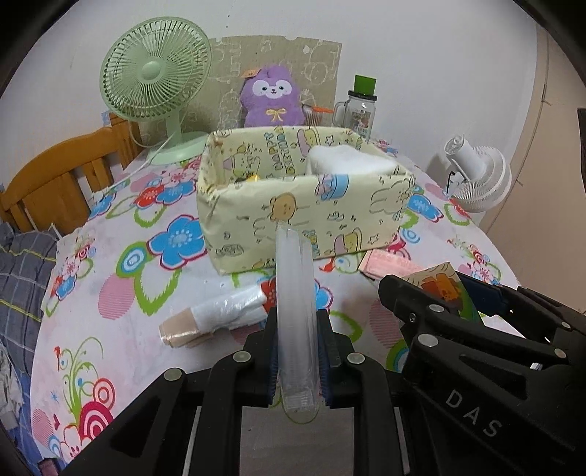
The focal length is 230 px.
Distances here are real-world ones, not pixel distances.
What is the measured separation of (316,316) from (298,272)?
0.025 meters

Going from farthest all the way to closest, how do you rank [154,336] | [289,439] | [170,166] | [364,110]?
[364,110]
[170,166]
[154,336]
[289,439]

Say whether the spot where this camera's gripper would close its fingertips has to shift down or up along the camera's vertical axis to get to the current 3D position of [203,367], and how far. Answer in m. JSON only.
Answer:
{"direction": "down", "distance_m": 0.054}

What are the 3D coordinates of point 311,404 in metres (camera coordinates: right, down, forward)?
(0.008, 0.070, 0.089)

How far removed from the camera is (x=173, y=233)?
0.254m

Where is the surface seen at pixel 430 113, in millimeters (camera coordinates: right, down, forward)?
(482, -508, 573)

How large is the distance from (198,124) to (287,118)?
26.5cm

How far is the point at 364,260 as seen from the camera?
0.237 meters

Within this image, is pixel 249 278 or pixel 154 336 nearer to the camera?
pixel 154 336

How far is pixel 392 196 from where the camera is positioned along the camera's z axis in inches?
7.55

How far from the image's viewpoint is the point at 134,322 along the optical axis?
17.0 cm

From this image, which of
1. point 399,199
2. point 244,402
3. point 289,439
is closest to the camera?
point 244,402

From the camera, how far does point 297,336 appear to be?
97mm

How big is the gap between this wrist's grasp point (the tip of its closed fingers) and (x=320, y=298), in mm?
79

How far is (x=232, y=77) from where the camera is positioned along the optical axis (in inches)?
16.86

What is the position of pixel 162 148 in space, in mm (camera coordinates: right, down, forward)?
(-306, -247, 409)

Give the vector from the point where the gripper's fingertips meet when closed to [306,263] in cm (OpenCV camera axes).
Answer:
(0.6, -3.1, -0.8)

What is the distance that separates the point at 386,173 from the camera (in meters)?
0.202

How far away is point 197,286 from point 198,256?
0.041 meters

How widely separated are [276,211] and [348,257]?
0.114 m

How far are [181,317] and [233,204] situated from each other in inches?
3.94

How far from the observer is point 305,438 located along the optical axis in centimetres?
12.3

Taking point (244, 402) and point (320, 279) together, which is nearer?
point (244, 402)

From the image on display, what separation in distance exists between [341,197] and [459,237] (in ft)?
0.823

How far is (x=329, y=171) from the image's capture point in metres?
0.202

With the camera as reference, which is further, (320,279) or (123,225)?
(123,225)

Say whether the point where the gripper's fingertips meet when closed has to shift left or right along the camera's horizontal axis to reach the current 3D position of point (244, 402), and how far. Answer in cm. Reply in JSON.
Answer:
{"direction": "left", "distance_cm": 1.7}
